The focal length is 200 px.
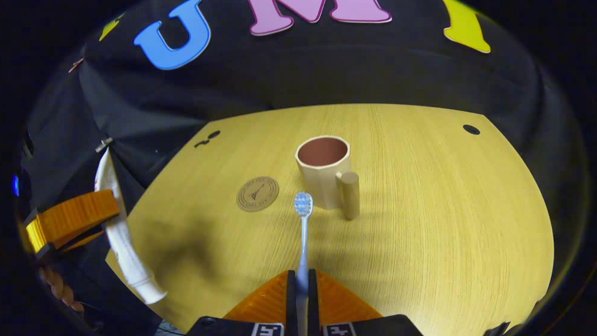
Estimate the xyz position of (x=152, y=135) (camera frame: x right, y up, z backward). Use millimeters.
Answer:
(-703, 210, -731)

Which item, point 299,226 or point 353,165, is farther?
point 353,165

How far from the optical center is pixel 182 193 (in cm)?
43.6

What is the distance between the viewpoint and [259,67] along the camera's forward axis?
50.5 cm

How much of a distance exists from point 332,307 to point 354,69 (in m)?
0.571

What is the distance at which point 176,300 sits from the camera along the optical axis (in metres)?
0.202

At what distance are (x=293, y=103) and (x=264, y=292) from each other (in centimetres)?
63.2

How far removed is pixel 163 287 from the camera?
22.5cm

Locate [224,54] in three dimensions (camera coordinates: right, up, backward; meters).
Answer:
(-0.220, 0.399, -0.457)

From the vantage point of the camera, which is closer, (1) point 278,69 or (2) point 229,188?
(2) point 229,188

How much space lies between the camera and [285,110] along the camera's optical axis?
66.3 centimetres

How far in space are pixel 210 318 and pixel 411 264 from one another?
23.8cm

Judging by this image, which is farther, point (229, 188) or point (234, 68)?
point (234, 68)

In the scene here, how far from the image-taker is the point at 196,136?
0.739 metres

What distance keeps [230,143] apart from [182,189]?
8.58 inches

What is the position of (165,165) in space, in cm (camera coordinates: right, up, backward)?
(-69.1, 4.1, -83.5)

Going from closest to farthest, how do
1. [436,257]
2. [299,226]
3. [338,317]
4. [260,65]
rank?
[338,317], [436,257], [299,226], [260,65]

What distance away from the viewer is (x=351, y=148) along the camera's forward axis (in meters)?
0.403

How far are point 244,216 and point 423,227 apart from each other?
0.297 m

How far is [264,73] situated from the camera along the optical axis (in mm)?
525

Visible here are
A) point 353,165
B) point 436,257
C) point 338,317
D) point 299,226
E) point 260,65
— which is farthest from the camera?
point 260,65

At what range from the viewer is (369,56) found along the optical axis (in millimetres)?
409

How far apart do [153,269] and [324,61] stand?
0.708 m
